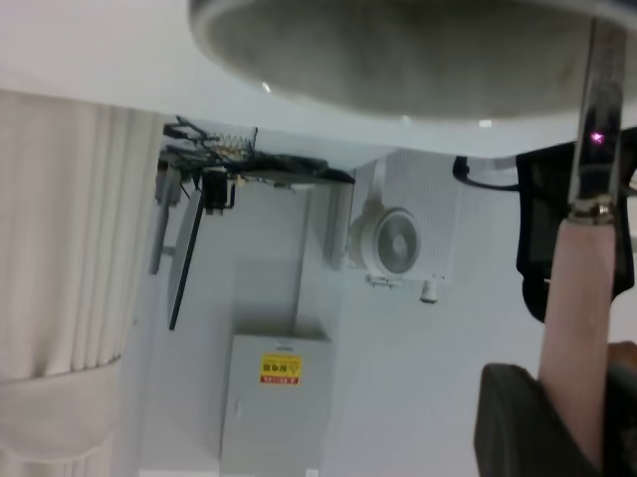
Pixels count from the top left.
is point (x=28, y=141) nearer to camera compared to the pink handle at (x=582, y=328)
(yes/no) no
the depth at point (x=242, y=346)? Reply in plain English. It's 2.98 metres away.
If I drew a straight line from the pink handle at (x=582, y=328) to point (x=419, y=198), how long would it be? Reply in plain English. Looks like 2.82 metres.
